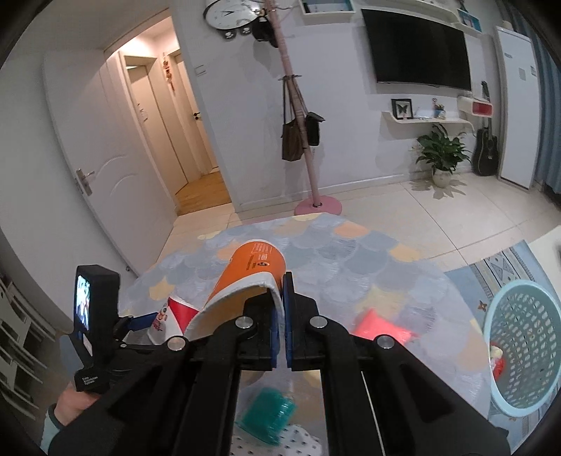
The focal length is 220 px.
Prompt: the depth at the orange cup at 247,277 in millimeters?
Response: 108 mm.

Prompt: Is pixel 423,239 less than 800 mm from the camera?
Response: No.

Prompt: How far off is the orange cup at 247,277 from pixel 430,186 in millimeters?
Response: 2020 mm.

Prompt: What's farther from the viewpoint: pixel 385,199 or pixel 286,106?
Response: Pixel 385,199.

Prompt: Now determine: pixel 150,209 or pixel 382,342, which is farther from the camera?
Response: Pixel 150,209.

